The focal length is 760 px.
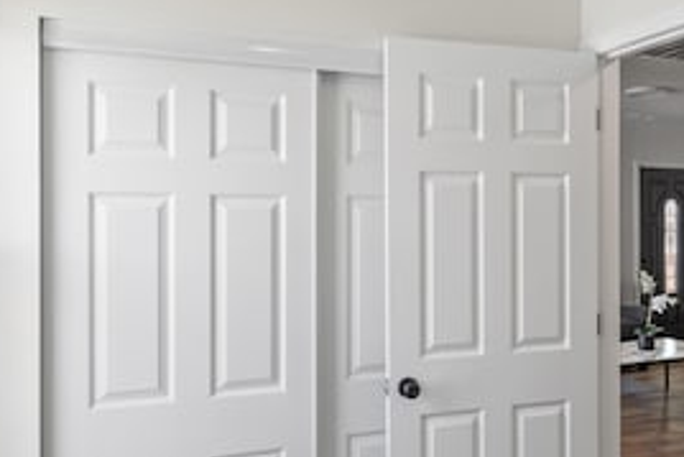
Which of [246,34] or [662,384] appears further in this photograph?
[662,384]

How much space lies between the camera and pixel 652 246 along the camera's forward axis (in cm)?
814

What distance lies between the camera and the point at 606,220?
2679 mm

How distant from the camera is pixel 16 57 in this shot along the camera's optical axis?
2.20 m

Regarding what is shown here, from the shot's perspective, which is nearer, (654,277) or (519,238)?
(519,238)

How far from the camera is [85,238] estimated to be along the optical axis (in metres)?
2.29

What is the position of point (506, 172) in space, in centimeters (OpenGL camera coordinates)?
(57, 19, -254)

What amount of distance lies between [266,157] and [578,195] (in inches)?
42.8

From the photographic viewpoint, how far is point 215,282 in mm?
2399

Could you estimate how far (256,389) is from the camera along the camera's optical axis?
2439mm

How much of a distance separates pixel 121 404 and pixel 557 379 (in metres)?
1.42

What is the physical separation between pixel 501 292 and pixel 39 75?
154cm

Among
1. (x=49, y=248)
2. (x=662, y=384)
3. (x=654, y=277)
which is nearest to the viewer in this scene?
(x=49, y=248)

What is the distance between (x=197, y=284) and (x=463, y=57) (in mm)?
1120

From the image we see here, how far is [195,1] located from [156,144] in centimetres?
44

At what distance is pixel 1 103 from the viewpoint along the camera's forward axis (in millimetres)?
2185

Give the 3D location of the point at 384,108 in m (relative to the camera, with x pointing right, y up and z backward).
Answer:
(0.15, 0.40, -2.54)

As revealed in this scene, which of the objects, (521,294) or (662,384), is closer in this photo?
(521,294)

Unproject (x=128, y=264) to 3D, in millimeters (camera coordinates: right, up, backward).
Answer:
(-602, -103, -2317)

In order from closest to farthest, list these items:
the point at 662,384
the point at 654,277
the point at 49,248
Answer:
the point at 49,248, the point at 662,384, the point at 654,277

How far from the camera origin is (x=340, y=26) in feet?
8.15

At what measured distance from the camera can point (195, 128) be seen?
2366 millimetres

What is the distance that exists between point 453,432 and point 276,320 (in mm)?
696
